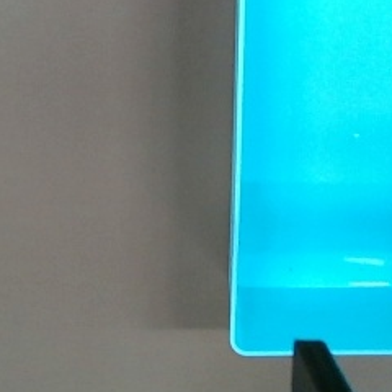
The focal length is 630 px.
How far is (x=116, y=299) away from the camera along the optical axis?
62.2cm

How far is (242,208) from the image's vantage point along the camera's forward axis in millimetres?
600

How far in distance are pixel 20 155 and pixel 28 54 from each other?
3.70 inches

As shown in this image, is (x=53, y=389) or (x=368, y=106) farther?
(x=53, y=389)

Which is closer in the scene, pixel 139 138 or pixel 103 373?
pixel 139 138

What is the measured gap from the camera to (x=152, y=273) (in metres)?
0.615

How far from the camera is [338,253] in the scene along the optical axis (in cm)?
61.8

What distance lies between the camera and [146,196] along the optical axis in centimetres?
59.2

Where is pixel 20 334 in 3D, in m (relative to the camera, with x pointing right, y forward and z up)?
(-0.173, 0.629, -0.134)

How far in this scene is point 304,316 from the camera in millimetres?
584

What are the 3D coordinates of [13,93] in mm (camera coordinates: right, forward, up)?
(-165, 556, 92)

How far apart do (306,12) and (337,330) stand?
0.905 feet

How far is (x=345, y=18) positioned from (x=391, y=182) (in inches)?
6.20

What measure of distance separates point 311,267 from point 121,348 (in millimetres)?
201

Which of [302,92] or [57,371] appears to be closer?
[302,92]

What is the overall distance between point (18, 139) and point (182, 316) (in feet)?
0.758

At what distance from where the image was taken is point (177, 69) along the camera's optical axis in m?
0.557

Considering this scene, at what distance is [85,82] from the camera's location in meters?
0.556

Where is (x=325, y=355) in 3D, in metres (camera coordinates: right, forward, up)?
(0.028, 0.144, -0.034)

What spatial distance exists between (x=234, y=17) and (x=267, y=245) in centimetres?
21.6

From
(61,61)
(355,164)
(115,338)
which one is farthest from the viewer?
(115,338)

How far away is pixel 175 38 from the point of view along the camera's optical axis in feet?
1.800

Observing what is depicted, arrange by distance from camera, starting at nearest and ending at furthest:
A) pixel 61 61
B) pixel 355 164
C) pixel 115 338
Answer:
pixel 61 61 < pixel 355 164 < pixel 115 338
